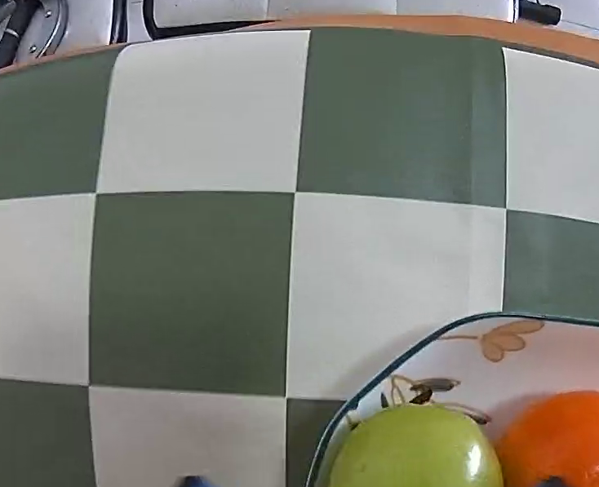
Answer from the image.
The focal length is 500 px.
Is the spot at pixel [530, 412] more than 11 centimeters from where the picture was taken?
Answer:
Yes
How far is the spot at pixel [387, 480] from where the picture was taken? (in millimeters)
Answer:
Around 120 millimeters
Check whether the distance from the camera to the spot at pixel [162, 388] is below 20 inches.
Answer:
Yes
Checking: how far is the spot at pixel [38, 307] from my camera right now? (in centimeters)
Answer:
Around 18.8 centimeters
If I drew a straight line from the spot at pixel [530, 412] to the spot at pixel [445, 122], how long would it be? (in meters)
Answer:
Around 0.113 meters
